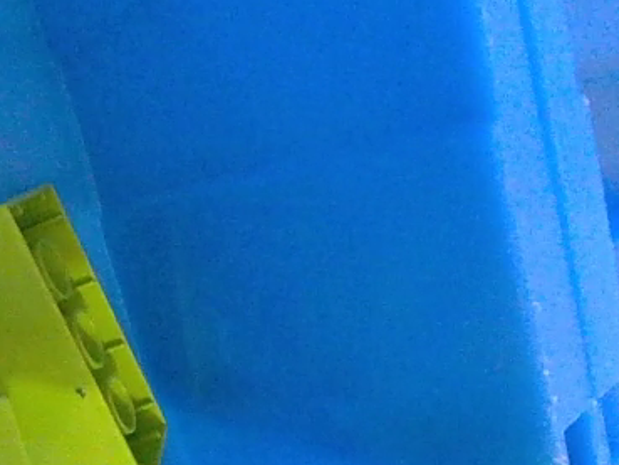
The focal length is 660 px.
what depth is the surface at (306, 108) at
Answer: 103 mm
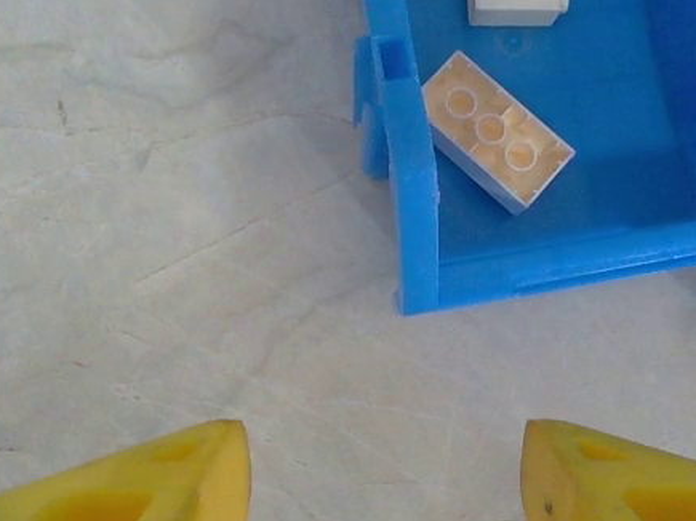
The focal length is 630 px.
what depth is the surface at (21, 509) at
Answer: 69 mm
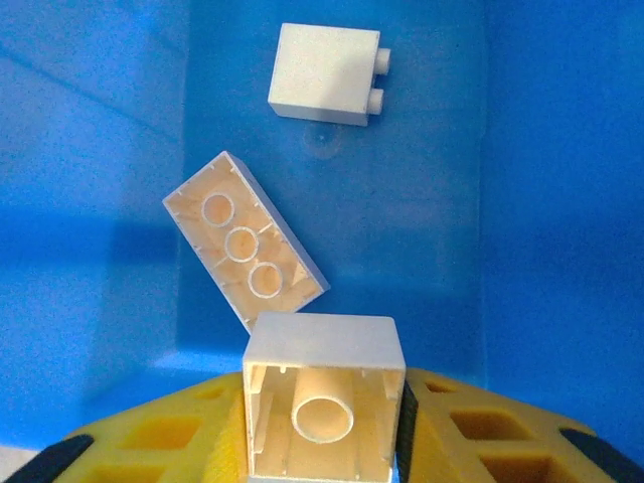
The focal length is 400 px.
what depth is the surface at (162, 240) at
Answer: 166 mm
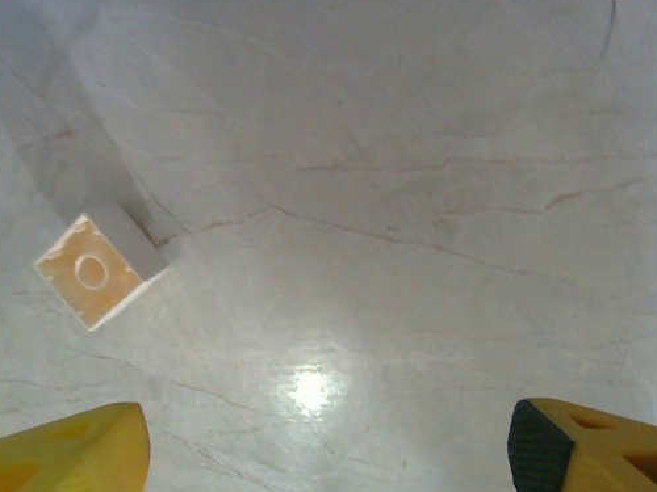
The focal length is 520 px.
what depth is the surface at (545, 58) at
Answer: 153 mm
